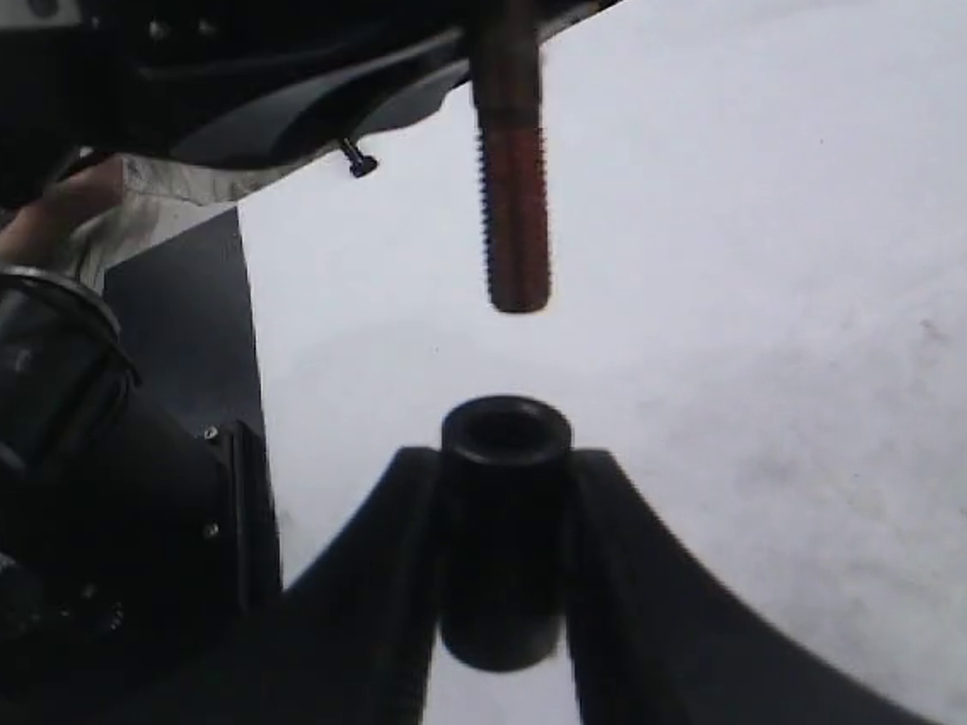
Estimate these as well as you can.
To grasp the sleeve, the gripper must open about 1.5 centimetres.
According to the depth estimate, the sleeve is 10.6 centimetres from the camera.
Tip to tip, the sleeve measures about 3.7 centimetres.
